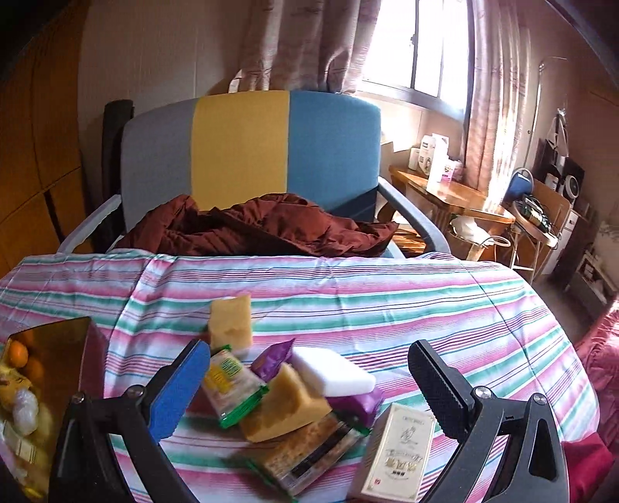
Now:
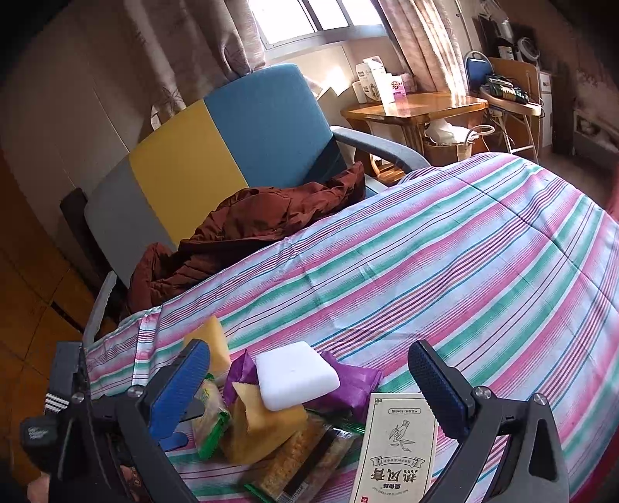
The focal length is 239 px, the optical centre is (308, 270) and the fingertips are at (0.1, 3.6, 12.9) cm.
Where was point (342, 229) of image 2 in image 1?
[374, 274]
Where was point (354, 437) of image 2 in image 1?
[359, 436]
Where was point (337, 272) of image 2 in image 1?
[364, 306]
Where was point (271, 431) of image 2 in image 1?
[299, 414]
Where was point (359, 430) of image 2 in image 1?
[364, 432]
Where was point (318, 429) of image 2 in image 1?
[334, 423]
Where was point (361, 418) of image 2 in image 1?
[367, 423]
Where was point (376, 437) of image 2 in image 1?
[392, 434]
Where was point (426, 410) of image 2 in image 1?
[427, 422]
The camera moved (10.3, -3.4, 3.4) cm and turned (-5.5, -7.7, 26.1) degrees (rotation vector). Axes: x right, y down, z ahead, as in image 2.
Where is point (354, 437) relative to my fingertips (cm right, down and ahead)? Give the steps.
Match in image 1: (359, 436)
Lens distortion: too large to triangulate
Depth ≈ 15.7 cm
Right of the camera ≈ 3.7 cm
Down from the camera ≈ 13.5 cm
Offset = (right, down, depth) − fingertips = (3.7, 13.5, 15.7) − (0.1, 3.6, 12.9) = (3.6, 9.9, 2.8) cm
Between the fingers? no
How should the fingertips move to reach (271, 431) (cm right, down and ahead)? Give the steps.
Match in image 1: (299, 414)
Lens distortion: too large to triangulate
Depth ≈ 15.4 cm
Right of the camera ≈ -2.9 cm
Down from the camera ≈ 12.6 cm
Offset = (right, down, depth) − fingertips = (-2.9, 12.6, 15.4) − (0.1, 3.6, 12.9) = (-3.0, 9.0, 2.5) cm
Between the fingers? no
